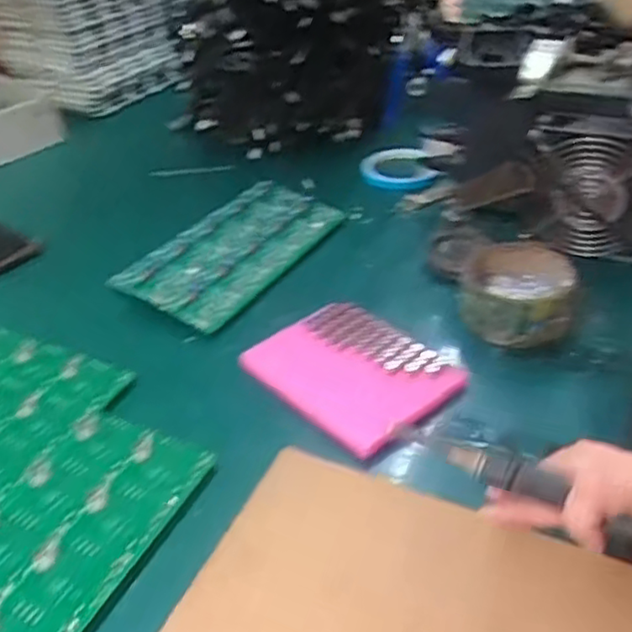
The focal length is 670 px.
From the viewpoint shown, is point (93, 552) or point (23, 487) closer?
point (93, 552)

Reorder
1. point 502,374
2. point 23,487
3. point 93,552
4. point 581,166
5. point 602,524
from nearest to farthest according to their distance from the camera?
1. point 602,524
2. point 93,552
3. point 23,487
4. point 502,374
5. point 581,166

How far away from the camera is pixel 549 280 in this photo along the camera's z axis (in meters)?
0.574

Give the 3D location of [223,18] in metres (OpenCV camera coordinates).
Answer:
(-0.101, -0.323, 0.729)

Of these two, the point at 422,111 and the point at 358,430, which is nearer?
the point at 358,430

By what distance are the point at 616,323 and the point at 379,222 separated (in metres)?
0.245

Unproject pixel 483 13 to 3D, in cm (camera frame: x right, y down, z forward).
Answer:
(27.6, -49.8, 110.7)

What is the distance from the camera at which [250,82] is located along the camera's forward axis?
0.743m

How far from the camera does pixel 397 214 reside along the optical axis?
0.704 meters

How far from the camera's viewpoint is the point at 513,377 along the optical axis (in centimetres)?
51.4

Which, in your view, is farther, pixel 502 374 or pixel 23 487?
pixel 502 374

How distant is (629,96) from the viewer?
57.9cm

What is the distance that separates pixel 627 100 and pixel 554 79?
6.4cm

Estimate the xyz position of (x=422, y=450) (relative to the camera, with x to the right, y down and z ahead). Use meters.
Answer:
(0.073, 0.092, 0.462)

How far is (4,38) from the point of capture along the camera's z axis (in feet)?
3.104

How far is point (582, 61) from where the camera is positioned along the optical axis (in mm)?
604

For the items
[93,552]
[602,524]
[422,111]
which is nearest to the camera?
[602,524]

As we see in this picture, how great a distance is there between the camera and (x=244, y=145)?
81.6 cm

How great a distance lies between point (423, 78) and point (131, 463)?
420 mm

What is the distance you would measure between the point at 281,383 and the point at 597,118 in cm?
35.7

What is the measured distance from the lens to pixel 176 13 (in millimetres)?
897

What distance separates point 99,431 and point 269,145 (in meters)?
0.436

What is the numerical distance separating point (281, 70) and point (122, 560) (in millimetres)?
529
